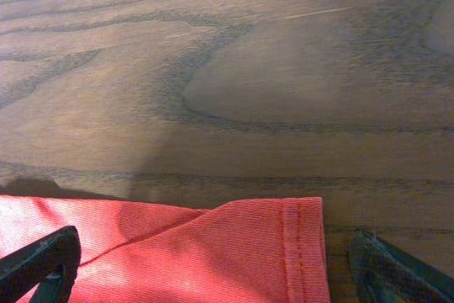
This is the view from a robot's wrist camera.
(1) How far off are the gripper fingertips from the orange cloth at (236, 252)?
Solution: 14mm.
